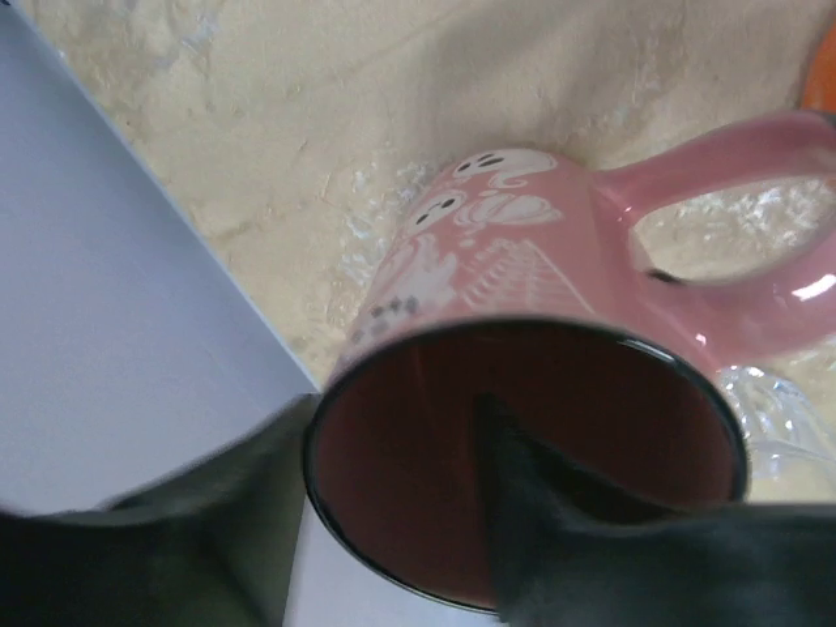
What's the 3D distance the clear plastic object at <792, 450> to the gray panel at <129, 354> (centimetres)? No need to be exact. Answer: Roughly 30 centimeters in a straight line.
